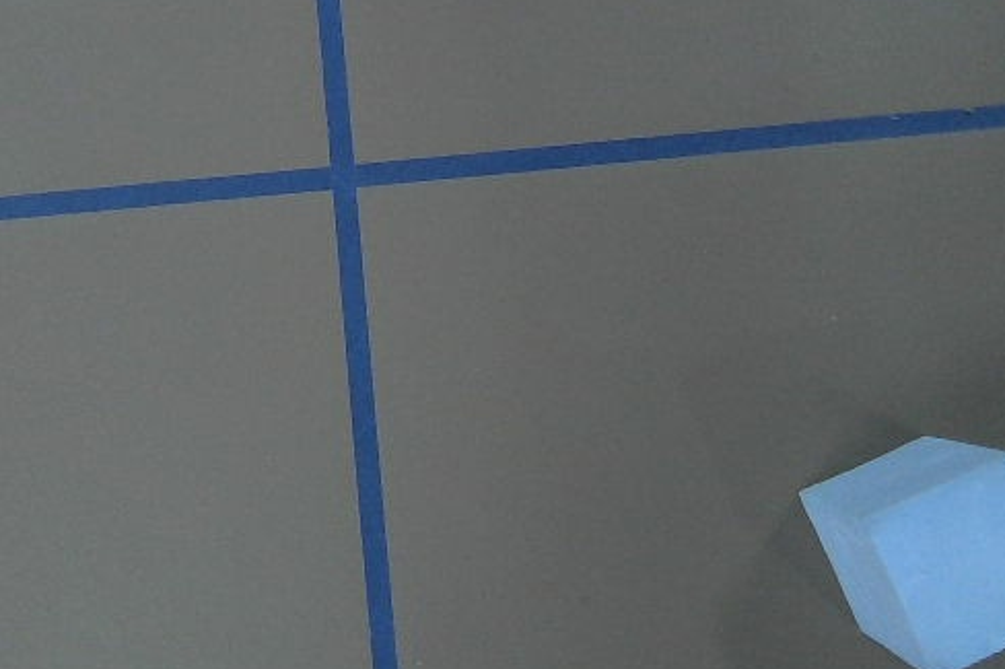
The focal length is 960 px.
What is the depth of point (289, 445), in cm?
39.5
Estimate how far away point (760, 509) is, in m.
0.398
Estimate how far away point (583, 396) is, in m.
0.400
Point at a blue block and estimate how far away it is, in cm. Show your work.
Location: (931, 532)
Edge pixels: (895, 452), (989, 655)
Size in pixels = sqrt((989 - 895)^2 + (655 - 452)^2) = 224 px
True size ≈ 8.3 cm
Distance from the camera = focal length * true size / size in pixels = 960 * 8.3 / 224 = 35.6 cm
